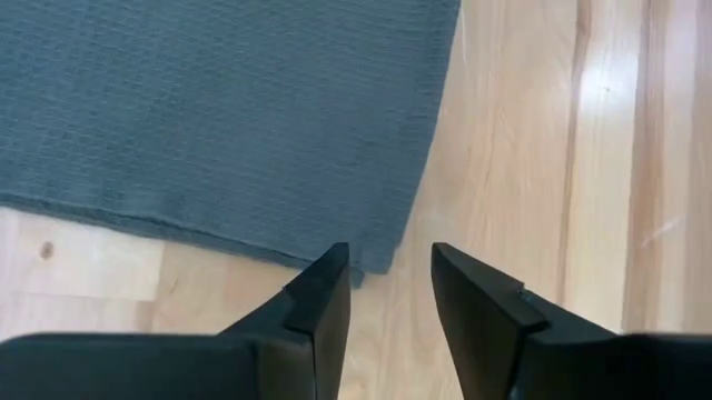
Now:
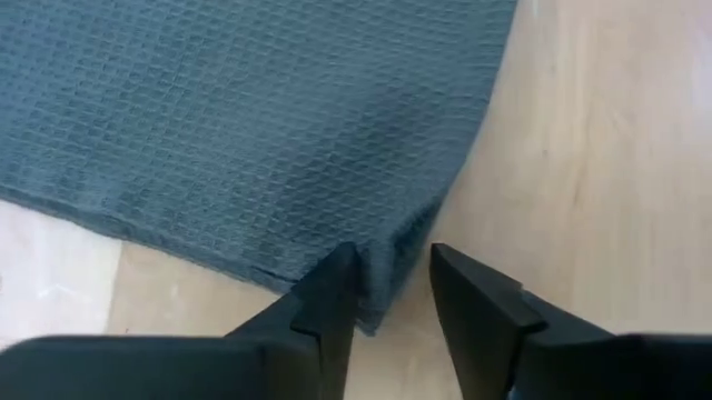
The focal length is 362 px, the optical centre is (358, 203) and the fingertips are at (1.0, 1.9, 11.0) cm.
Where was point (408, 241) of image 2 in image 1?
[392, 227]
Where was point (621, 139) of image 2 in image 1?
[511, 146]
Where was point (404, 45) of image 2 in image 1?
[372, 76]
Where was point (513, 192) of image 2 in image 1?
[452, 177]
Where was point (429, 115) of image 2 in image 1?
[396, 130]
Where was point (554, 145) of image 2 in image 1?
[475, 144]
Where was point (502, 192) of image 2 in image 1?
[445, 177]
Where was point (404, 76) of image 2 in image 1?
[374, 101]
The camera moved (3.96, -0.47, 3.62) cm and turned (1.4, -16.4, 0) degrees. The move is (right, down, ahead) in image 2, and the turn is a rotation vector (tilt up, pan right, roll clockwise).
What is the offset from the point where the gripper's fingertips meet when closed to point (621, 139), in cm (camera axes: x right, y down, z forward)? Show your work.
In image 1: (511, 146)
Lens distortion: small
Without the rotation = (511, 146) rotated by (-1.4, 16.4, 0) degrees = (653, 145)
Disparity in x = 653 - 621 = 32 px
Pixels from centre = 653 - 358 = 295 px
Depth = (focal length × move right - pixels from centre × move ahead) / disparity = (362 × 3.96 - 295 × 3.62) / 32 = (1433.52 - 1067.9) / 32 = 365.62 / 32 = 11.4 cm
Right of the camera = (x - centre x) × depth / focal length = (621 - 358) × 11.4 / 362 = 8.3 cm
Down from the camera = (y - centre y) × depth / focal length = (139 - 203) × 11.4 / 362 = -2.0 cm
From the fingertips = (right, down, depth) - fingertips = (8.3, -2.0, 11.4) - (1.0, 1.9, 11.0) = (7.3, -3.9, 0.4) cm
If I closed now, would that point be between the fingertips? no
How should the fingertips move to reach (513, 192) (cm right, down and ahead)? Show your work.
In image 1: (452, 177)
Lens distortion: small
Without the rotation = (452, 177) rotated by (-1.4, 16.4, 0) degrees = (575, 183)
Disparity in x = 575 - 513 = 62 px
Pixels from centre = 575 - 358 = 217 px
Depth = (focal length × move right - pixels from centre × move ahead) / disparity = (362 × 3.96 - 217 × 3.62) / 62 = (1433.52 - 785.54) / 62 = 647.98 / 62 = 10.5 cm
Right of the camera = (x - centre x) × depth / focal length = (513 - 358) × 10.5 / 362 = 4.5 cm
Down from the camera = (y - centre y) × depth / focal length = (192 - 203) × 10.5 / 362 = -0.3 cm
From the fingertips = (right, down, depth) - fingertips = (4.5, -0.3, 10.5) - (1.0, 1.9, 11.0) = (3.5, -2.2, -0.5) cm
If I closed now, would that point be between the fingertips? no
